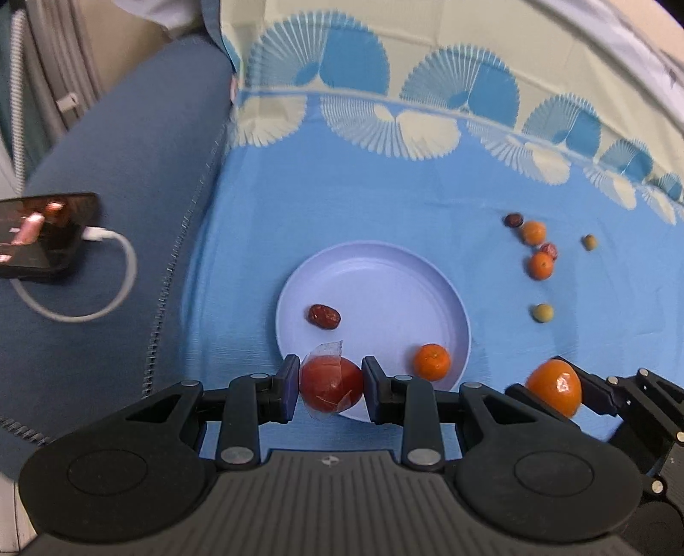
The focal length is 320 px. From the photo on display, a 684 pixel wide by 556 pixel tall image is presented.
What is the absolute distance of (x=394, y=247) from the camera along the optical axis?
35.6cm

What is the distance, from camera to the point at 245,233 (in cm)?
37.6

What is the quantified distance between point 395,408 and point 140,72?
1.756ft

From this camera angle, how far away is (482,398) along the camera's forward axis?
0.09 meters

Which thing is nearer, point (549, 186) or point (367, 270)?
point (367, 270)

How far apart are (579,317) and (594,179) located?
45.7 cm

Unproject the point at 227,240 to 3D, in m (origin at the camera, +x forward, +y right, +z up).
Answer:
(0.365, -0.126, 0.054)

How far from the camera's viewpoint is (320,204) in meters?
0.42

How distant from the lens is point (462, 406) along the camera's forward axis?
0.09 meters

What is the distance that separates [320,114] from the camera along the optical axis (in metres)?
0.52

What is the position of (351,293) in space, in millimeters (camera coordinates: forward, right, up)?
(340, 20, -8)

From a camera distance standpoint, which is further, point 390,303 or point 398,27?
point 398,27

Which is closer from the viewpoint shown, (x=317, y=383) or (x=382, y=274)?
(x=317, y=383)

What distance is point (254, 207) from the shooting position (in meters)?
0.40

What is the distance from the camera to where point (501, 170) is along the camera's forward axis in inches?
19.65

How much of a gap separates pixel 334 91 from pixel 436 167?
9.32 inches

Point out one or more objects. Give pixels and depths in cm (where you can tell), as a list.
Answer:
- phone (41,235)
- small orange (431,361): 28.6 cm
- blue cloth (385,205): 42.7 cm
- red tomato (331,384): 12.8 cm
- lavender plate (385,277): 35.2 cm
- red date (324,317): 30.7 cm

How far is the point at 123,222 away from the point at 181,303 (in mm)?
116
